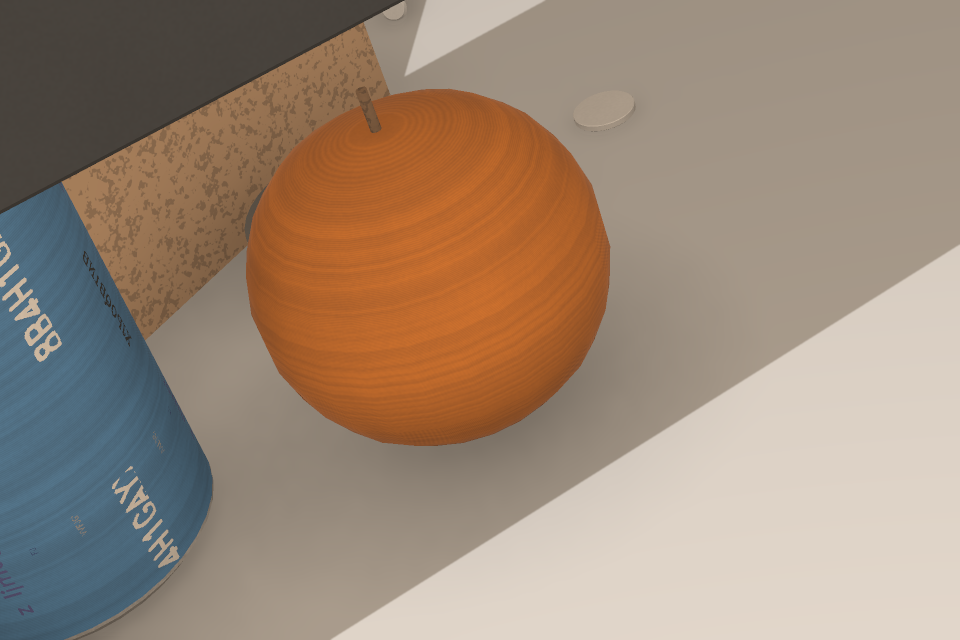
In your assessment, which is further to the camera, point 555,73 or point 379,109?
point 555,73

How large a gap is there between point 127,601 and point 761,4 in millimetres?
267

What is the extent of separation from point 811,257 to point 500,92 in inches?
5.53

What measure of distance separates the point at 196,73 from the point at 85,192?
21.4cm

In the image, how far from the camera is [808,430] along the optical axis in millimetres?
368

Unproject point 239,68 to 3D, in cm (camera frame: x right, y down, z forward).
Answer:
(-3.4, -3.6, 24.2)

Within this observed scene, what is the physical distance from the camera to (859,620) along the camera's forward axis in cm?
32.4

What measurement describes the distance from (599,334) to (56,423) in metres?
0.134

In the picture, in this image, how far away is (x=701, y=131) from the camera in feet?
1.545

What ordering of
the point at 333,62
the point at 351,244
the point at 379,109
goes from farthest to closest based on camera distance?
the point at 333,62
the point at 379,109
the point at 351,244

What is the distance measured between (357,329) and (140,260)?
13.1 cm

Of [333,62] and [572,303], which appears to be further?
[333,62]

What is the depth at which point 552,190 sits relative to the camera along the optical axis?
0.362 m

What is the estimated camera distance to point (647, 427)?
0.383 metres

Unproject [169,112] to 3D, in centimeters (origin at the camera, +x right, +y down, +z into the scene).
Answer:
(-4.4, -2.9, 24.0)

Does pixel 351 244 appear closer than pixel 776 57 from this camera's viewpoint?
Yes

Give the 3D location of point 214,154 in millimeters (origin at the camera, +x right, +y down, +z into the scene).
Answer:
(-75, -46, 476)

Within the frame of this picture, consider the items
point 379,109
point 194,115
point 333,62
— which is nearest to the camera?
point 379,109

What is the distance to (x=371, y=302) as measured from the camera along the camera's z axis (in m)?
0.350

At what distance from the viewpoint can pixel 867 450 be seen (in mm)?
358

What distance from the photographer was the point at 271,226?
36.6 cm

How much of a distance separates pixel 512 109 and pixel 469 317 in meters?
0.056

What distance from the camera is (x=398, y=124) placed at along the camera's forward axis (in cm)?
36.5
